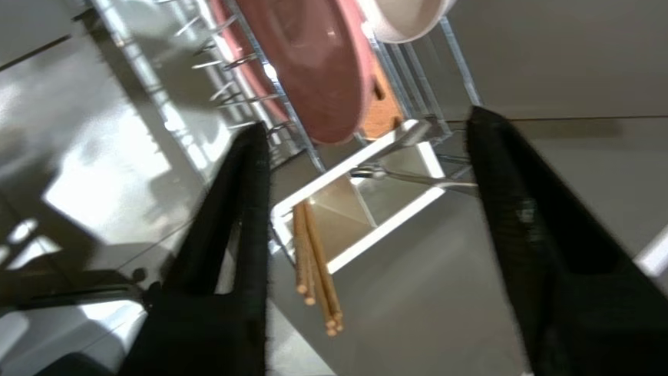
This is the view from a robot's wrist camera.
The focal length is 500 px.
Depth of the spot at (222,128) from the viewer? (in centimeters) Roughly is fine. approximately 75 centimeters
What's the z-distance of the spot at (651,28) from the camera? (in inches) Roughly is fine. approximately 16 inches
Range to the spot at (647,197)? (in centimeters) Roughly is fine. approximately 35 centimeters
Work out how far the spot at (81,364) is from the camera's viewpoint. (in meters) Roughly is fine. approximately 0.67 meters
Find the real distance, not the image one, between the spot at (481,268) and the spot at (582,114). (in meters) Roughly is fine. approximately 0.25 meters
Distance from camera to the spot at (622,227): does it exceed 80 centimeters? no
